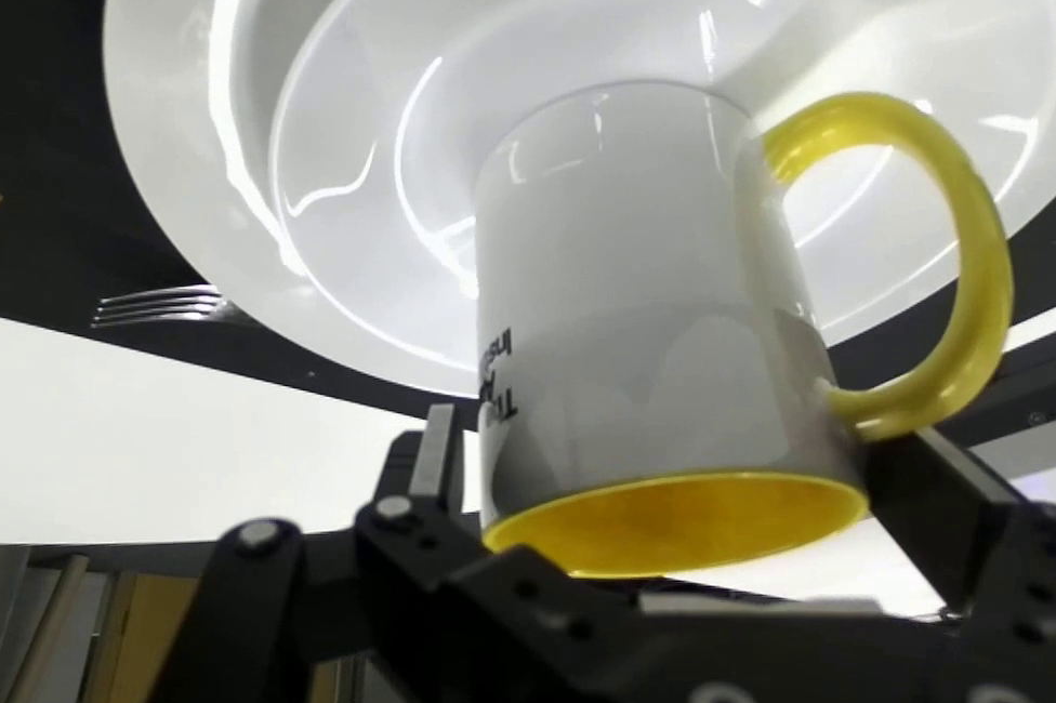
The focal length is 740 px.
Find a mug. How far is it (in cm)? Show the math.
Location: (674, 430)
Edges: (478, 333), (1008, 321)
Span in the image = √((1008 - 478)² + (333 - 321)²) = 530 px
Actual span ≈ 10.6 cm
Depth = focal length · actual span / span in the image = 740 · 10.6 / 530 = 14.8 cm
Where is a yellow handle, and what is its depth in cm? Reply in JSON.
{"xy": [853, 119], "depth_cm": 16.3}
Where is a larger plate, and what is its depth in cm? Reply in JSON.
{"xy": [1011, 38], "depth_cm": 15.6}
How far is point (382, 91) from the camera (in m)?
0.165
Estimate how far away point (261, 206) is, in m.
0.190
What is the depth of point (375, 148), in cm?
18.0
